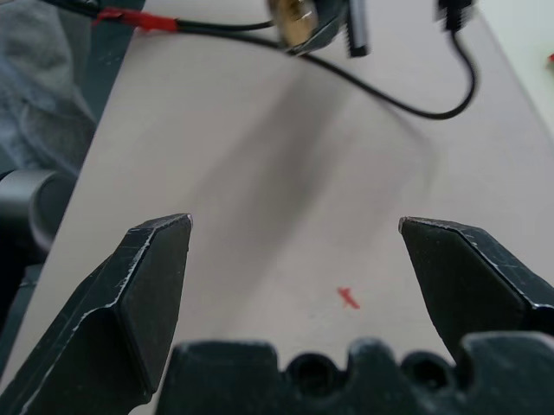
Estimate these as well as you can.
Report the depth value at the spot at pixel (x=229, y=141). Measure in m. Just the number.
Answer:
0.240
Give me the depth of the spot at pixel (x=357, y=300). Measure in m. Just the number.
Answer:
0.191
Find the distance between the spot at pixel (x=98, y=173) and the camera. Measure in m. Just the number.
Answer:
0.209
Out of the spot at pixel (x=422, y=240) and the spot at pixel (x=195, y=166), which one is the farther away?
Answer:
spot at pixel (x=195, y=166)
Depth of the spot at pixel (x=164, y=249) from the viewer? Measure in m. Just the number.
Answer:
0.079
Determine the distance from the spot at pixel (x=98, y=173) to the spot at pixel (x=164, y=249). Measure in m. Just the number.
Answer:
0.157
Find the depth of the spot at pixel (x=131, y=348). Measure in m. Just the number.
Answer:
0.061
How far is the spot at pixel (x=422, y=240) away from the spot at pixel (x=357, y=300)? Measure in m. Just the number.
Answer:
0.109
